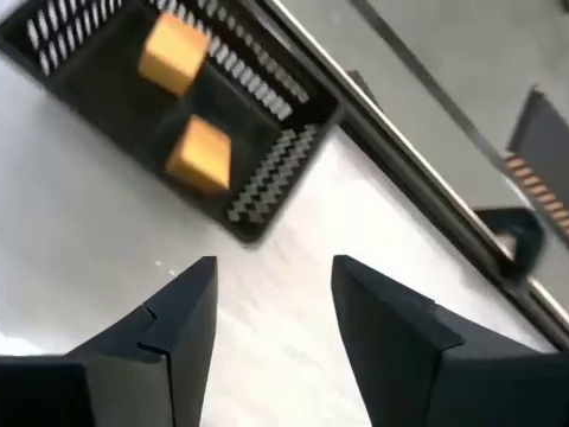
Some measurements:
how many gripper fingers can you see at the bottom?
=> there are two gripper fingers.
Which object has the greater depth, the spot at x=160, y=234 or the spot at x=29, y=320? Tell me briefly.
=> The spot at x=160, y=234.
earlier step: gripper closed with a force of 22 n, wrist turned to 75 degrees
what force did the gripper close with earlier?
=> it closed with a force of 22 n.
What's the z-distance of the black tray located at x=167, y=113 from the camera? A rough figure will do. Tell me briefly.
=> Around 23 cm.
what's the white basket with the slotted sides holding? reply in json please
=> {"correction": "the basket is black, not white", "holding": "orange blocks"}
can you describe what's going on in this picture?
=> a dark gripper with two open fingers is over a pale, shiny surface. a black basket with slotted sides sits near the top left with orange blocks inside. a dark rail with a metallic edge runs diagonally down the right side, and the view is a bit blurry.
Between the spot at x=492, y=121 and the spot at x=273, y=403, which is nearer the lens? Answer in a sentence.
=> The spot at x=273, y=403 is closest.
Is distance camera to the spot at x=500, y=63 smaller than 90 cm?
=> no
